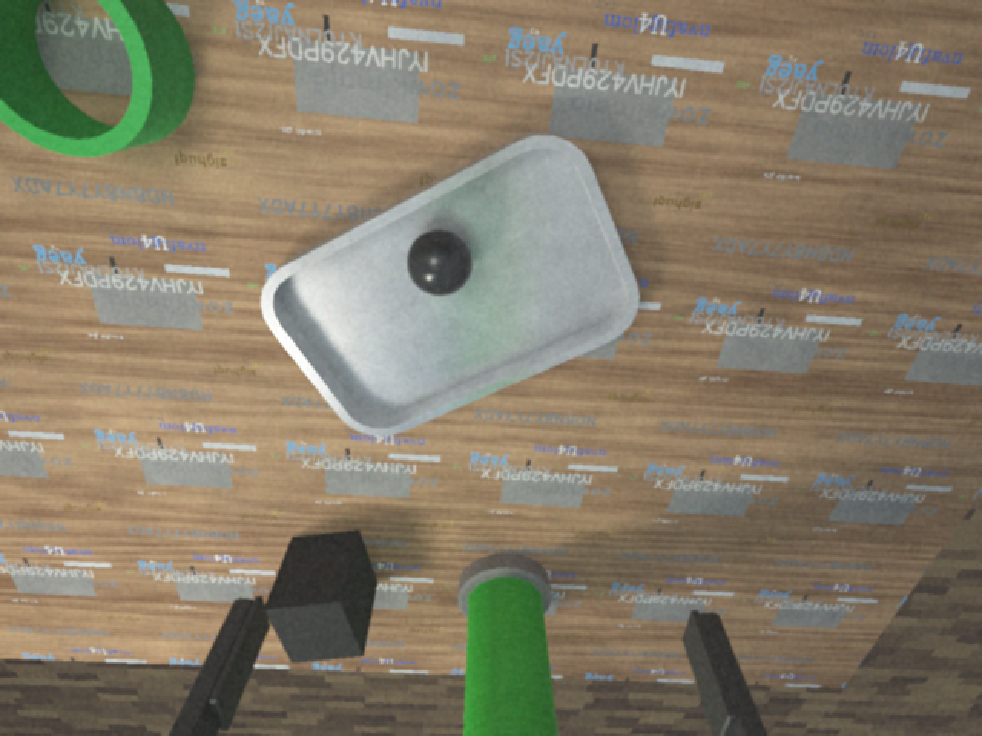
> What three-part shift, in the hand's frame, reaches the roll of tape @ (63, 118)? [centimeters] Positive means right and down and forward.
(-23.8, -8.3, 25.1)
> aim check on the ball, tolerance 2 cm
No.
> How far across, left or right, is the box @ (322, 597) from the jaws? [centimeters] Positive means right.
-13.3
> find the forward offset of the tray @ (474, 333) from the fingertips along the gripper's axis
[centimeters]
27.8
